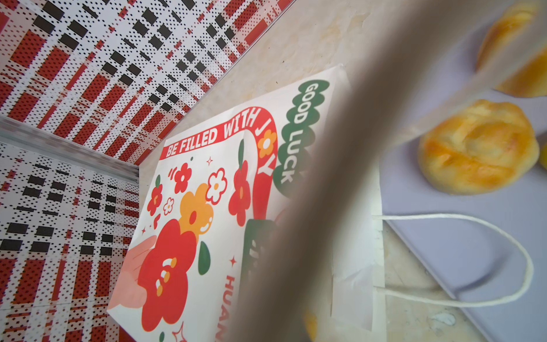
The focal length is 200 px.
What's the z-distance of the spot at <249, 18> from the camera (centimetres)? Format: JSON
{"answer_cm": 49.9}
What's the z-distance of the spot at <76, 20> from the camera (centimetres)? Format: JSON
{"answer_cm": 37.2}
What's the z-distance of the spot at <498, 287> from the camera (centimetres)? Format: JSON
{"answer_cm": 15.3}
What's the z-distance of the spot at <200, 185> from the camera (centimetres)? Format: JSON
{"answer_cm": 21.9}
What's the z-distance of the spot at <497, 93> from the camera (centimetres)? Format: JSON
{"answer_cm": 19.5}
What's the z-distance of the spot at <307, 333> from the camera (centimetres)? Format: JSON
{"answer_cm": 20.4}
